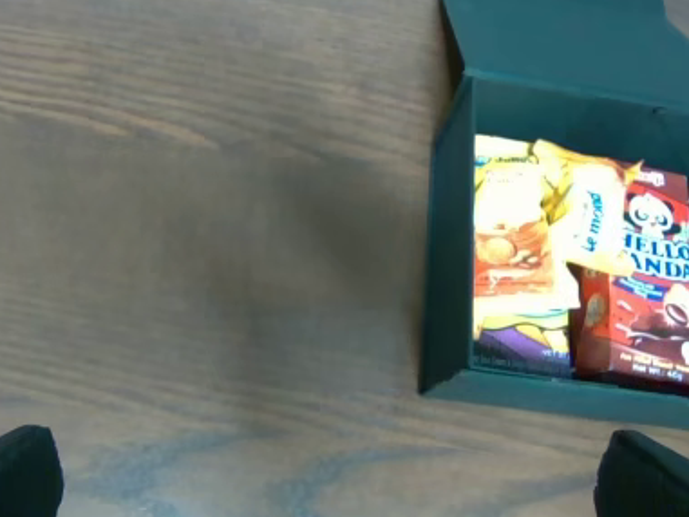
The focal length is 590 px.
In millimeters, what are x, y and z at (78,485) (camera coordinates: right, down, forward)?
(-144, 123, 313)

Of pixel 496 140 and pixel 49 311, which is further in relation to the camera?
pixel 496 140

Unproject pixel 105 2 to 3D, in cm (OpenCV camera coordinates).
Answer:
(-18.2, -19.5, 43.6)

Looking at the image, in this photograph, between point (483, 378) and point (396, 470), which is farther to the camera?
point (396, 470)

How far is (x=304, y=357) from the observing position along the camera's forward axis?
355 millimetres

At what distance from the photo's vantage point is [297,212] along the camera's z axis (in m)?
0.391

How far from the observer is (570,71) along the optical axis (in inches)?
14.70

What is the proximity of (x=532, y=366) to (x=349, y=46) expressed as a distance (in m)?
0.271

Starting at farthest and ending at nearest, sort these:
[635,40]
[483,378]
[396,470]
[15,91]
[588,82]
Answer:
[635,40], [15,91], [588,82], [396,470], [483,378]

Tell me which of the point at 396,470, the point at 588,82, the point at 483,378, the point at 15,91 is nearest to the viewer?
the point at 483,378

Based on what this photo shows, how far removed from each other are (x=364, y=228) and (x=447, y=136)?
0.266ft

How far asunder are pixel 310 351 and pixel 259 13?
10.54 inches

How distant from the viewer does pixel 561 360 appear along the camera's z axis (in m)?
0.339

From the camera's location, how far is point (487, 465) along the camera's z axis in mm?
346

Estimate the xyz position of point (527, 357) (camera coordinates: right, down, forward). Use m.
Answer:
(0.104, 0.056, 0.338)

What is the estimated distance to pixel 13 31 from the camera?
416 mm

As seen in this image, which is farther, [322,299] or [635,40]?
[635,40]

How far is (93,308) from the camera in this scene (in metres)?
0.349

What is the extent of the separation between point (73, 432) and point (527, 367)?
257 millimetres

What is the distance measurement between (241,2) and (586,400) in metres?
0.371

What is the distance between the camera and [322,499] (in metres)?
0.327

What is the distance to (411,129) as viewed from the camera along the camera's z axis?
42.8 cm

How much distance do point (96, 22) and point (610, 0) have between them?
42.2 cm
